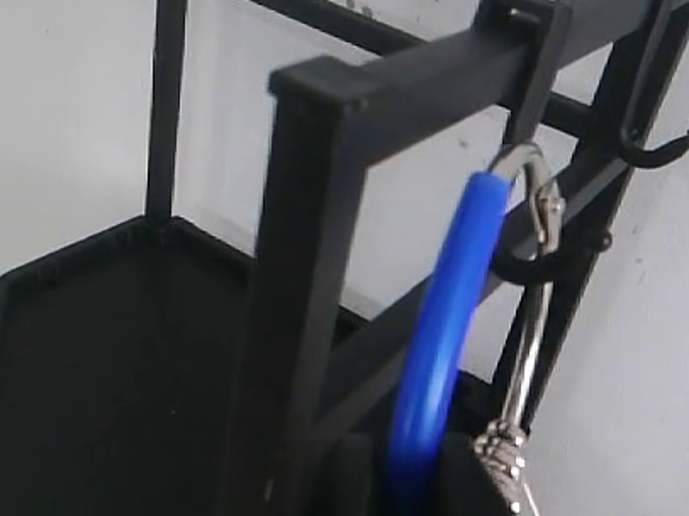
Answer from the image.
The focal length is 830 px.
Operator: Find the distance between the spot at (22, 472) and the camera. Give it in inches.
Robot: Approximately 12.5 in.
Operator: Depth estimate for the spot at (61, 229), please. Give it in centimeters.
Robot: Approximately 59.0 cm.
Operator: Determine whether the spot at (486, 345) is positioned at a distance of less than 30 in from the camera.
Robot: Yes.
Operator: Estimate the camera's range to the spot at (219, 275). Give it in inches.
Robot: Approximately 17.3 in.
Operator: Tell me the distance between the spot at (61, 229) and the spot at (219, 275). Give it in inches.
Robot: Approximately 7.8 in.
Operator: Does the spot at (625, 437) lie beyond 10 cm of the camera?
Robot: Yes.
